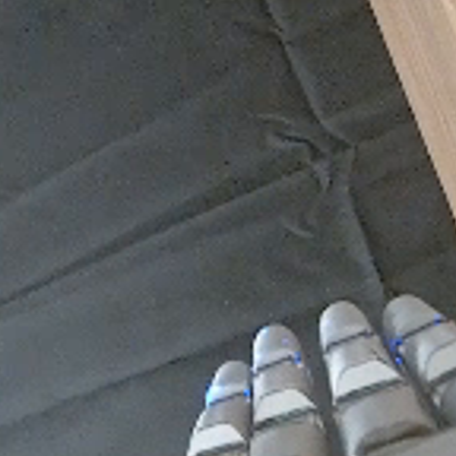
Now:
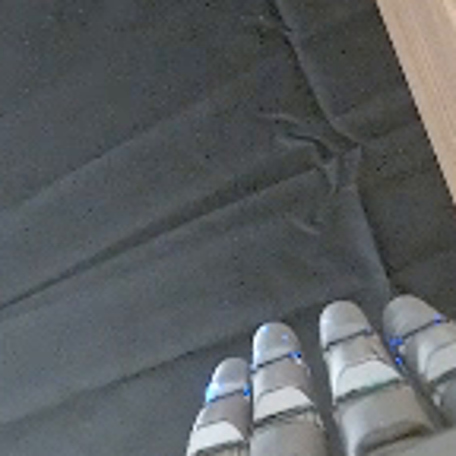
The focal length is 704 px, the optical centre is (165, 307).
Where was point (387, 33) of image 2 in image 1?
[381, 32]
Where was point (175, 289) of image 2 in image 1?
[162, 294]
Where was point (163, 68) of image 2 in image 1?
[151, 67]
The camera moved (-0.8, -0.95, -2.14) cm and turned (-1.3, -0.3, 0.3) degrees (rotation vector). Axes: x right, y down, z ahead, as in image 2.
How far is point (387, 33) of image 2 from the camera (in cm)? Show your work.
Same point in image 1: (381, 32)
Lens distortion: small, but non-square pixels can throw off triangulation
Depth by eye ≈ 60.9 cm
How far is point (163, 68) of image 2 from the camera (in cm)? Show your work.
Same point in image 1: (151, 67)
Lens distortion: small, but non-square pixels can throw off triangulation
Depth by eye ≈ 65.8 cm
